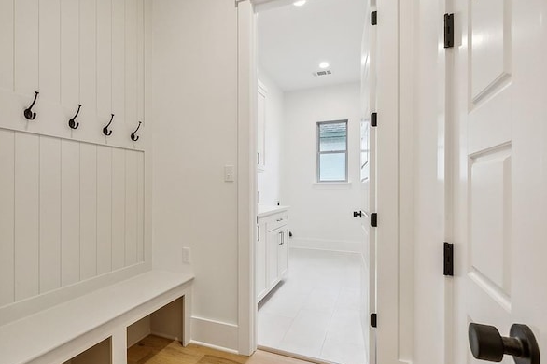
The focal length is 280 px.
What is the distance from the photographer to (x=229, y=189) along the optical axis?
1.91 meters

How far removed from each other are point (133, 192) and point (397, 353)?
6.36 feet

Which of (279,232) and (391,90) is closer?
(391,90)

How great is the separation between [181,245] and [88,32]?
4.89 feet

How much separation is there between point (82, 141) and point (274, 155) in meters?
3.47

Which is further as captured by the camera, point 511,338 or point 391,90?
point 391,90

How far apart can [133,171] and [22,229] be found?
0.76 meters

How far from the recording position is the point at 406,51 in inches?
61.3

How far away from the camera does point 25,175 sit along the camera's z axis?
4.39 ft

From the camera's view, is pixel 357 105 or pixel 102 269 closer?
pixel 102 269

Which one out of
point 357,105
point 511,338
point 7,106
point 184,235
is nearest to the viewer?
point 511,338

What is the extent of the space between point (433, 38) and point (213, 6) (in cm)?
149

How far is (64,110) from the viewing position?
1.53 metres

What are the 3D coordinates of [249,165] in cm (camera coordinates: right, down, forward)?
(-16, -11, 186)

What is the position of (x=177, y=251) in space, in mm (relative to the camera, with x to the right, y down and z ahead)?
(-715, 519, 2046)

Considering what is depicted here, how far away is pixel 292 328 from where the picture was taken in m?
2.20

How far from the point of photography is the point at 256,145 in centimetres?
195

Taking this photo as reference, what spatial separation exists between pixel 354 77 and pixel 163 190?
3.74m

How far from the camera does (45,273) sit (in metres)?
1.41

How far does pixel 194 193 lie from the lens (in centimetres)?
200

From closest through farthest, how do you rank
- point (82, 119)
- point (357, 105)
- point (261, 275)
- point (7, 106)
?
1. point (7, 106)
2. point (82, 119)
3. point (261, 275)
4. point (357, 105)

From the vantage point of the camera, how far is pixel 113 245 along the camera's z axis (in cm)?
181

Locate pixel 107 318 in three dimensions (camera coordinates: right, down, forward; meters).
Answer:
(-0.82, 0.68, 1.34)
